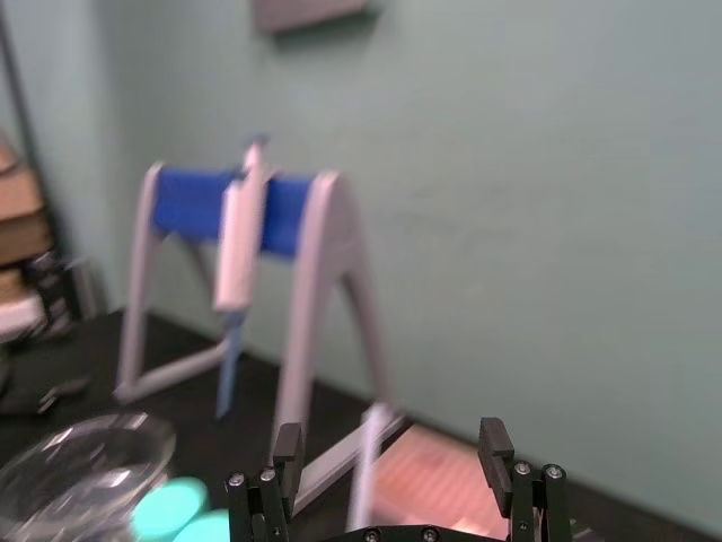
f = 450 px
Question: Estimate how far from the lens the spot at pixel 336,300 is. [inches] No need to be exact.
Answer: about 35 in

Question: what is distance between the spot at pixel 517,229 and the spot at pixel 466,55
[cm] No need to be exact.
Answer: about 26 cm

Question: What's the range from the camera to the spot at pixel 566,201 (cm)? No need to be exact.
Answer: about 61 cm

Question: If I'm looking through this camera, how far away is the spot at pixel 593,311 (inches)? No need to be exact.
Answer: about 24 in

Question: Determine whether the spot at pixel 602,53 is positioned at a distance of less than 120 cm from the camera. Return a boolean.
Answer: true

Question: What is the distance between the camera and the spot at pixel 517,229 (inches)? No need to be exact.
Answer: about 26 in

